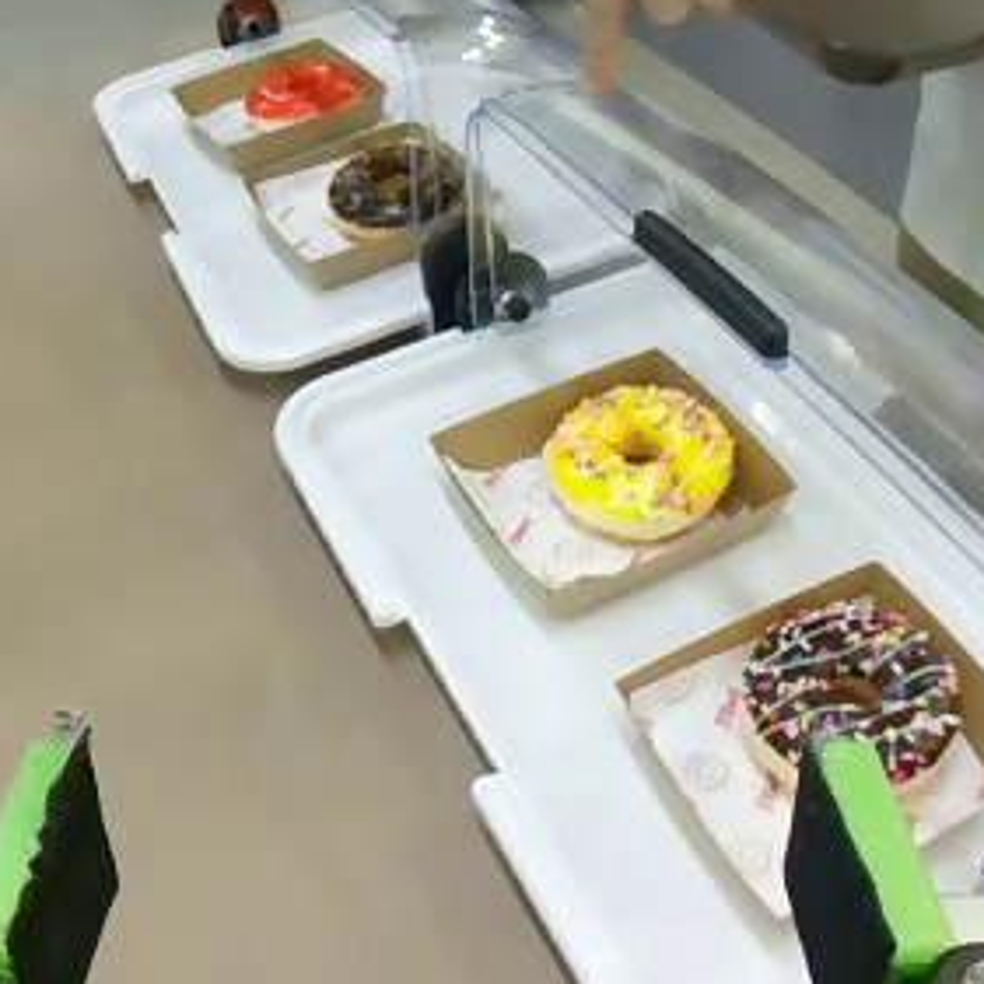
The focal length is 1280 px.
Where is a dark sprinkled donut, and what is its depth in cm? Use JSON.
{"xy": [849, 670], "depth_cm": 51.4}
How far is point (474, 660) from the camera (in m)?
0.592
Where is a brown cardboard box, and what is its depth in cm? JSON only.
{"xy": [506, 435], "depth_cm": 68.5}
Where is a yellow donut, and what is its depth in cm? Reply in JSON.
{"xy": [639, 460], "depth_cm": 65.2}
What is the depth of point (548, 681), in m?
0.575
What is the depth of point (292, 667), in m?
0.609
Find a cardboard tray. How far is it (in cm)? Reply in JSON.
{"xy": [358, 260], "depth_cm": 81.3}
